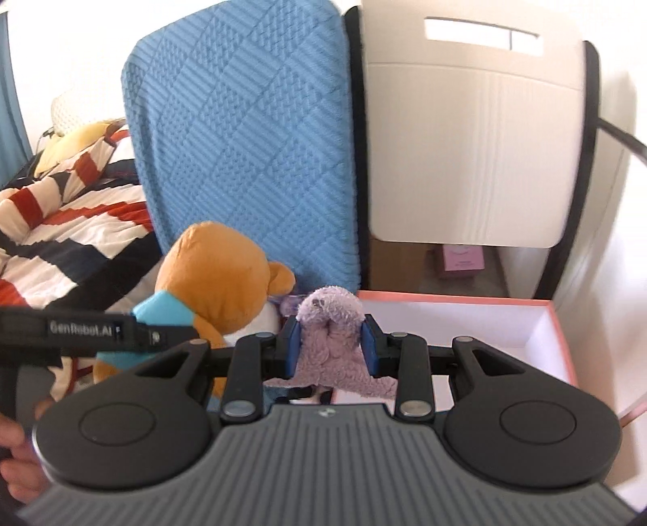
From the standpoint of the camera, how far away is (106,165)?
79.8cm

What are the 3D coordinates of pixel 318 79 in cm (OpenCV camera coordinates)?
(-1.1, -17.0, 25.0)

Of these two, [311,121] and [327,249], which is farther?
[327,249]

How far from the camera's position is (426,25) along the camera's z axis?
9.69 inches

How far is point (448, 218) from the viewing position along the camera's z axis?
1.173 ft

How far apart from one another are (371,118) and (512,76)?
18.6cm

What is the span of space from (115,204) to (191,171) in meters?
0.402

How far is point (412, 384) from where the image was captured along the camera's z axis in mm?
66

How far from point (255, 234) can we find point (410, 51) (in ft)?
0.968

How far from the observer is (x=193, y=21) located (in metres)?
0.241

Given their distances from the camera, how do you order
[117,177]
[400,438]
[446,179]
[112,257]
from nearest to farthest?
1. [400,438]
2. [446,179]
3. [112,257]
4. [117,177]

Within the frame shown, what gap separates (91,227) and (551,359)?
865 mm

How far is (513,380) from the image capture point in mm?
61

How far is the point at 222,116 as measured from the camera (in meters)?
0.305

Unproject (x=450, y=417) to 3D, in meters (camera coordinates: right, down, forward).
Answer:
(0.026, 0.034, 0.053)

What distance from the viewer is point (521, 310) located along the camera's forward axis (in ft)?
1.169

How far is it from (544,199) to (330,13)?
1.134 feet

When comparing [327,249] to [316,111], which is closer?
[316,111]

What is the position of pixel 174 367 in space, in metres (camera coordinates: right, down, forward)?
(-0.045, 0.032, 0.075)

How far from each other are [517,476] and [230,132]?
0.366m

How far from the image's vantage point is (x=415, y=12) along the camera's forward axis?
0.239m

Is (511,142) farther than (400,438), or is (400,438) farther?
(511,142)

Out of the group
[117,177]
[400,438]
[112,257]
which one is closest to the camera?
[400,438]
